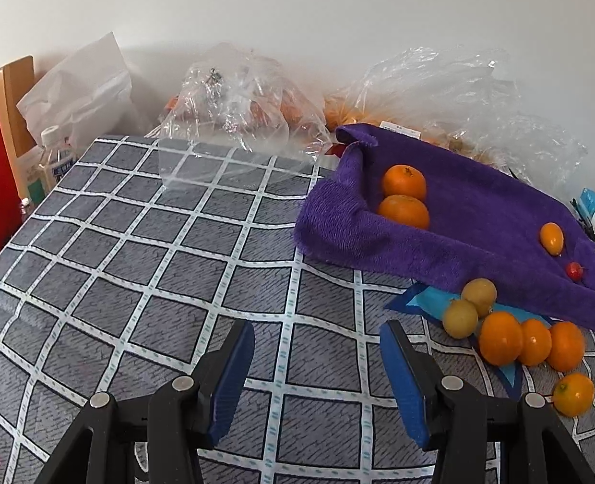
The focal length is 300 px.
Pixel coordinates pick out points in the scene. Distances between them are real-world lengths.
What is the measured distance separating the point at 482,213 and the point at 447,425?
29.0 centimetres

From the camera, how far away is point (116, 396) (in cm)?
10.7

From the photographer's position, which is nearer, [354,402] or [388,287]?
[354,402]

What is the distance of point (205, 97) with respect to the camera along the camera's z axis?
286mm

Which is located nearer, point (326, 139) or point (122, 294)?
point (122, 294)

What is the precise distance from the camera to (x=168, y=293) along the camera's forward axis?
15.9 centimetres

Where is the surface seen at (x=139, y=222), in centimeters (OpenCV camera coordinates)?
(-12.0, -1.5, 20.2)

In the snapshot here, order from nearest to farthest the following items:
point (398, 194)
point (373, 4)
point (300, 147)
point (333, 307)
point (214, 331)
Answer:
point (214, 331)
point (333, 307)
point (398, 194)
point (300, 147)
point (373, 4)

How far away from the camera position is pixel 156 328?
14.0cm

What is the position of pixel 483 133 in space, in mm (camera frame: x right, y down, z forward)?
(287, -173, 372)

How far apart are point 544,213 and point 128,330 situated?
474 millimetres

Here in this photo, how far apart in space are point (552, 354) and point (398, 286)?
5.23 inches

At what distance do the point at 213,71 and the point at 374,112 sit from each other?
0.728 ft

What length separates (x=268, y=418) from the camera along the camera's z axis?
0.115 metres

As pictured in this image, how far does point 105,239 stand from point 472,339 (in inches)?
10.36

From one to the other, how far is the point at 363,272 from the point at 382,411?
0.098 metres

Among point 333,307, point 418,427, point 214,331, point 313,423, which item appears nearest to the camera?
point 418,427

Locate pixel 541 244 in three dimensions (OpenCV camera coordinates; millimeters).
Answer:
(279, 1, 253)

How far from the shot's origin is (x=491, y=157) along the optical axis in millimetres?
345

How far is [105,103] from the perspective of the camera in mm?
343

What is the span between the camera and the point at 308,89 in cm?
35.1

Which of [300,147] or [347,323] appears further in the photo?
[300,147]

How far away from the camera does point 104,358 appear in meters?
0.119
